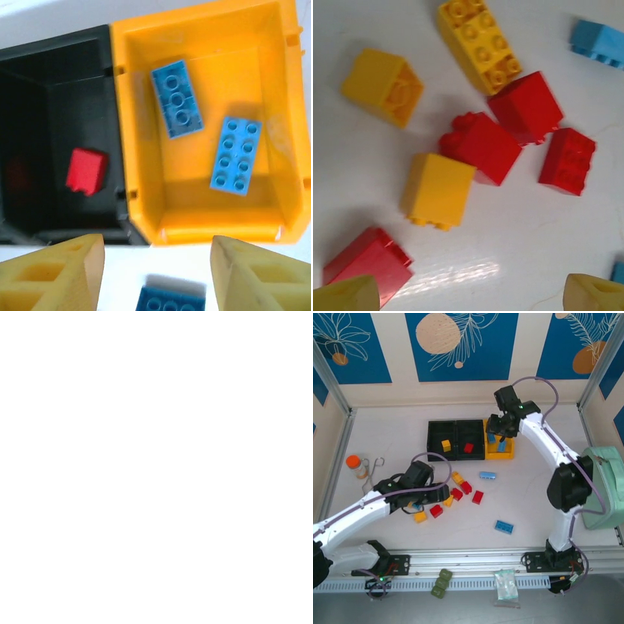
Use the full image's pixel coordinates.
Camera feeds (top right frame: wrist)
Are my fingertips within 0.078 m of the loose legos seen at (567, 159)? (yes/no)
no

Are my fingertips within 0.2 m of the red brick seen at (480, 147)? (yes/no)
yes

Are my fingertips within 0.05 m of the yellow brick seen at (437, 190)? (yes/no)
no

